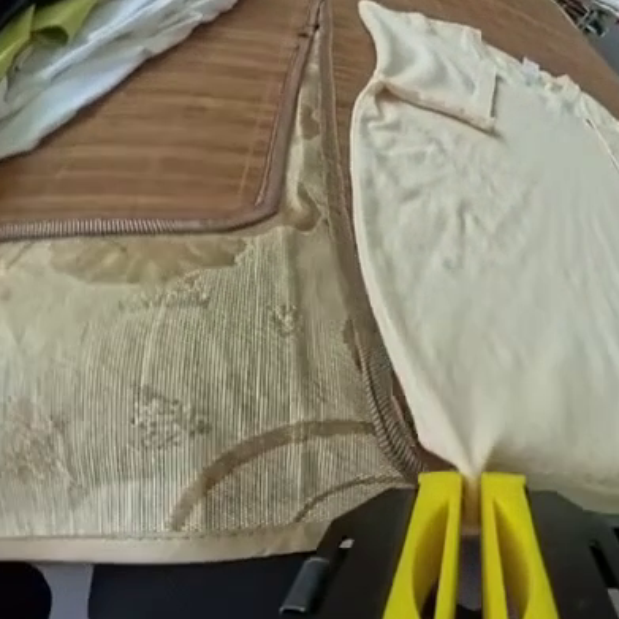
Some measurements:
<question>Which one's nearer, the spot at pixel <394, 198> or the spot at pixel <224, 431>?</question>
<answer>The spot at pixel <224, 431></answer>
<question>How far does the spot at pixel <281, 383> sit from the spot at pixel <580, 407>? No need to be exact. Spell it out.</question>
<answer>Eighteen centimetres</answer>
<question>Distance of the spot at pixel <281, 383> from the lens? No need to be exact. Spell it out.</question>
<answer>Twenty centimetres</answer>
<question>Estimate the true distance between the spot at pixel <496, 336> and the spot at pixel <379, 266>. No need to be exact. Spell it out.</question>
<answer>Nine centimetres</answer>
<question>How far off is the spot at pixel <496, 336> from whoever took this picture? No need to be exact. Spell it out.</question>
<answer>Twenty-seven centimetres</answer>
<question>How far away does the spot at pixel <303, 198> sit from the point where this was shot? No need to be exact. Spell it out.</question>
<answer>Thirty-three centimetres</answer>
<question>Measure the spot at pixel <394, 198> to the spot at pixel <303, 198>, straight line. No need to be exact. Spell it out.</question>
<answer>Seven centimetres</answer>
